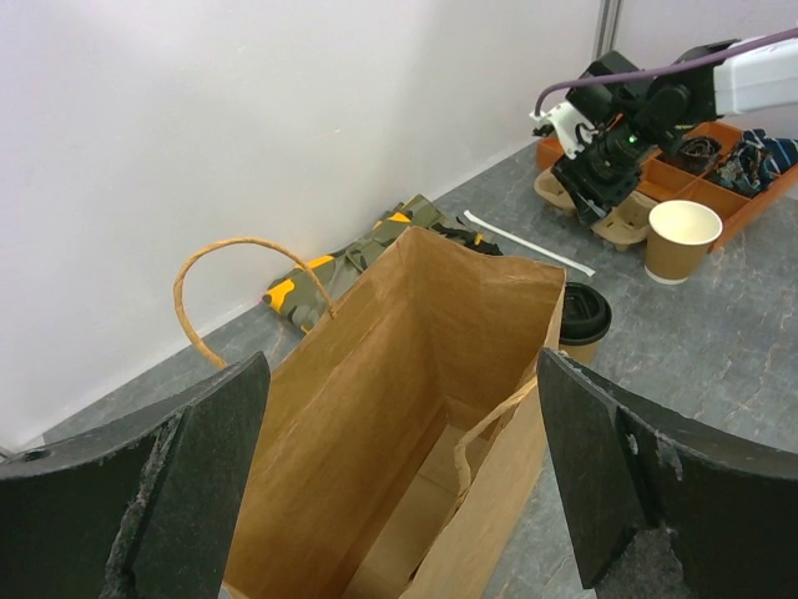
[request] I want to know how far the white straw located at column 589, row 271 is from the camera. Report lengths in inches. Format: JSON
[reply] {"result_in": 28.8}
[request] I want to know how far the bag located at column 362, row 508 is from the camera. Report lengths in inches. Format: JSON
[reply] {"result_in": 18.1}
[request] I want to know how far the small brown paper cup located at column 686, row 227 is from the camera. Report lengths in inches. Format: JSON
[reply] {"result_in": 25.5}
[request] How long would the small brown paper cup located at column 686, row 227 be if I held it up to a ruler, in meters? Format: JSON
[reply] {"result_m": 0.113}
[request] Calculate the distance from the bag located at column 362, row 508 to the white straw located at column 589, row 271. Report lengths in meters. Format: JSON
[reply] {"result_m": 0.480}
